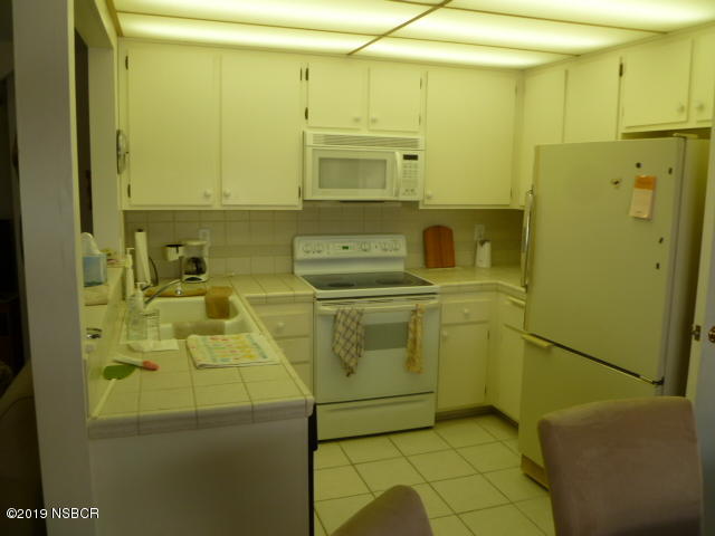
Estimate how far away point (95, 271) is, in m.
2.361
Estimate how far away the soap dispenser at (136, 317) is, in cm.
223.0
